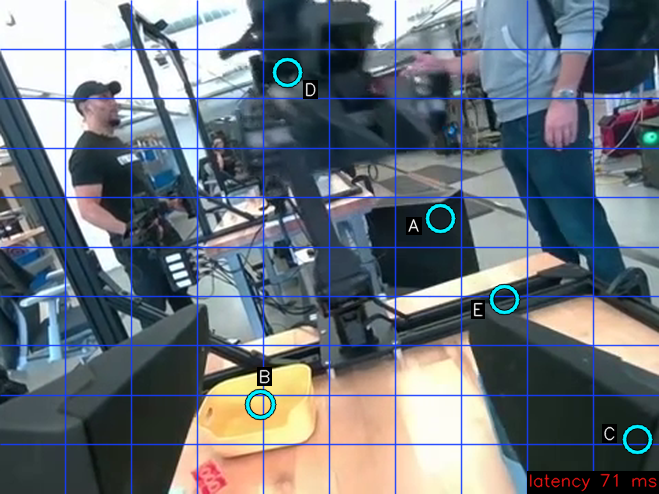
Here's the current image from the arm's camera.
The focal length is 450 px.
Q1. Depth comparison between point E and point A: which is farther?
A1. Point A

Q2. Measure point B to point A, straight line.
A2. 211.3 centimeters

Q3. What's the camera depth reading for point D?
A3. 40.0 centimeters

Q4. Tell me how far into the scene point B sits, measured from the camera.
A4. 62.8 centimeters

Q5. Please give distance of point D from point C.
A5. 39.4 centimeters

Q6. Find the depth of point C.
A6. 6.3 centimeters

